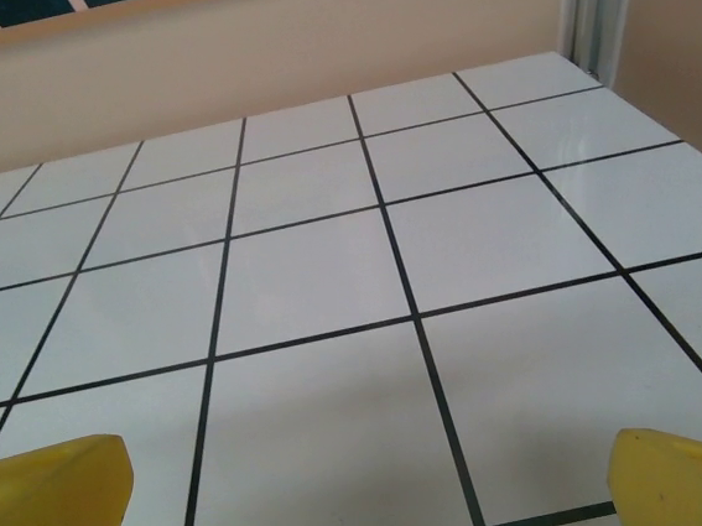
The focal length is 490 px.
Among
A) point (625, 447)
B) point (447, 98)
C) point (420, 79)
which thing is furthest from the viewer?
point (420, 79)

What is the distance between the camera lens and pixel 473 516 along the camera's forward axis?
157mm

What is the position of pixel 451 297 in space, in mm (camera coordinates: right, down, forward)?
(49, 17, 235)

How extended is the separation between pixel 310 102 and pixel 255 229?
0.706ft

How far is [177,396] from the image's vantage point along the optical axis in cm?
21.9

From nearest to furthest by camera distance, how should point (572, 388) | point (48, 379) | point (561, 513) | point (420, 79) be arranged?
point (561, 513), point (572, 388), point (48, 379), point (420, 79)

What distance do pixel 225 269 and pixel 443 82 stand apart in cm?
27.7

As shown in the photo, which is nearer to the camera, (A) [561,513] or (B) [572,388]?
(A) [561,513]

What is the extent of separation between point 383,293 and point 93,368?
149 millimetres

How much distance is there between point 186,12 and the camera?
42.3 cm

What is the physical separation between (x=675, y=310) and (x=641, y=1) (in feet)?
1.058

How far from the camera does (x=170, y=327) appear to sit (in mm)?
256

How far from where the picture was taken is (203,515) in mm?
174

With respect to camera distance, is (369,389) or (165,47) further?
(165,47)

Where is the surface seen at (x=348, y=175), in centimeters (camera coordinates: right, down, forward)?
(-0.2, -6.1, 34.6)

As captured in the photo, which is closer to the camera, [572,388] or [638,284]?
[572,388]

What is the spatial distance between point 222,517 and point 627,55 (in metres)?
0.481

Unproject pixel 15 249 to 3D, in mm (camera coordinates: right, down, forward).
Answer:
(-240, -10, 351)

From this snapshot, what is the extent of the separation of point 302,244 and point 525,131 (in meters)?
0.183

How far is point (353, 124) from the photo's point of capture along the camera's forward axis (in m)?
0.410

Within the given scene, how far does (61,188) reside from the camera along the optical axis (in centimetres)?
41.6

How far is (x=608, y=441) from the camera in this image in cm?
16.8

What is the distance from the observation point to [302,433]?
193 millimetres
